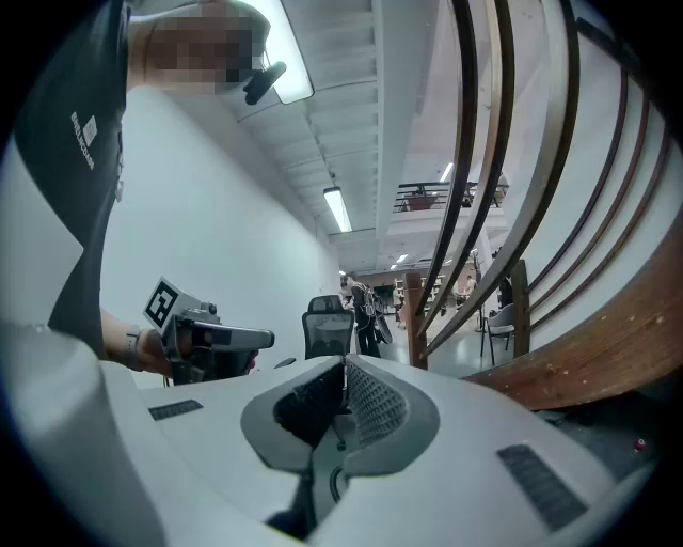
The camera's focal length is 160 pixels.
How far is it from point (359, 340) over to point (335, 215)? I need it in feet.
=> Around 6.3 feet.
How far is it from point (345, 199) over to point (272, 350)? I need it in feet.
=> Around 7.6 feet.
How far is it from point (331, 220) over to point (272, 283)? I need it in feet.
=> Around 6.8 feet.
